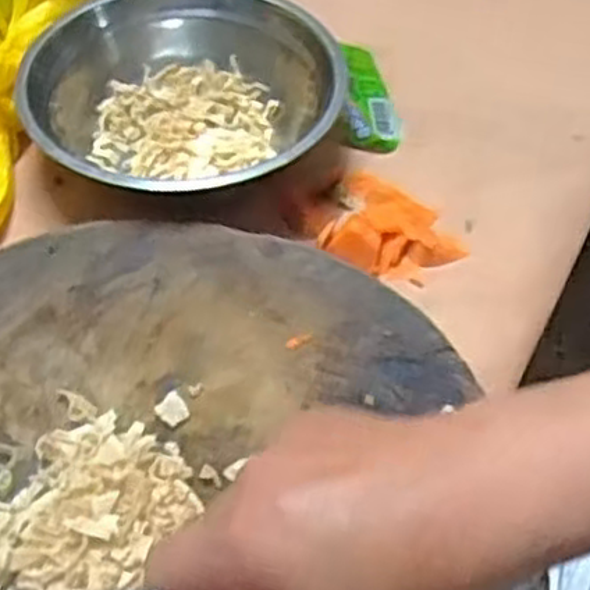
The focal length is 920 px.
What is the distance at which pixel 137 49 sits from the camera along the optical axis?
0.657 m

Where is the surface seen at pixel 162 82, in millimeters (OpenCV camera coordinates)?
(-97, -155, 662)

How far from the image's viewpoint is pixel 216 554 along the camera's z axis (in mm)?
297

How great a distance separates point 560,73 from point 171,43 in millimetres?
294

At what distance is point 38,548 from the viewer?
1.346 ft

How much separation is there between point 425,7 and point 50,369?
45.5 cm

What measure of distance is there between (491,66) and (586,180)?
0.130m

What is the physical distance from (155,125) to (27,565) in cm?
32.5

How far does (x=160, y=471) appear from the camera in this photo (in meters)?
0.436

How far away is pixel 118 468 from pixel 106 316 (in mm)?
98

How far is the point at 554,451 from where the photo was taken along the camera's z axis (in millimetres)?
297

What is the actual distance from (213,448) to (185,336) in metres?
0.068

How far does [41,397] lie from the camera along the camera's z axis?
1.542 ft

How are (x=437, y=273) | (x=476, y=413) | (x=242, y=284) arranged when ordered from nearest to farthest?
(x=476, y=413) → (x=242, y=284) → (x=437, y=273)

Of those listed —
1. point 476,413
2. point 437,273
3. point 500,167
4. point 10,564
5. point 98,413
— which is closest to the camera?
point 476,413

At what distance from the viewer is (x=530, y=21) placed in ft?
2.451

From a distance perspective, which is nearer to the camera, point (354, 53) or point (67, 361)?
point (67, 361)

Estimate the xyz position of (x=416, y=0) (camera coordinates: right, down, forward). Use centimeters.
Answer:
(10.3, -24.8, 76.5)

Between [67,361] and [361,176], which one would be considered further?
[361,176]

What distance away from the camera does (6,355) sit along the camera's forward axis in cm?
48.6

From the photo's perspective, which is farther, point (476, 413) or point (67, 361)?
point (67, 361)

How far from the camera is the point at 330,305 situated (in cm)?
50.8

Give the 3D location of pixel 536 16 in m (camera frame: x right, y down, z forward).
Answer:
(0.200, -0.231, 0.753)
